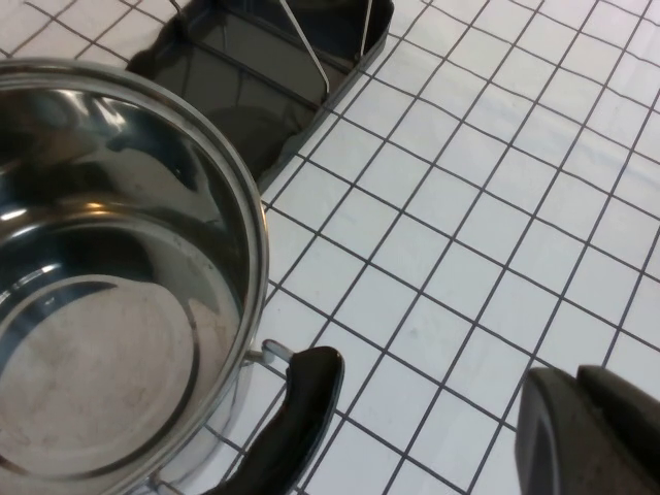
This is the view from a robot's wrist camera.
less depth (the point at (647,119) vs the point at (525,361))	point at (525,361)
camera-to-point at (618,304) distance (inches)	16.7
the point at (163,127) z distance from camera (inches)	13.3
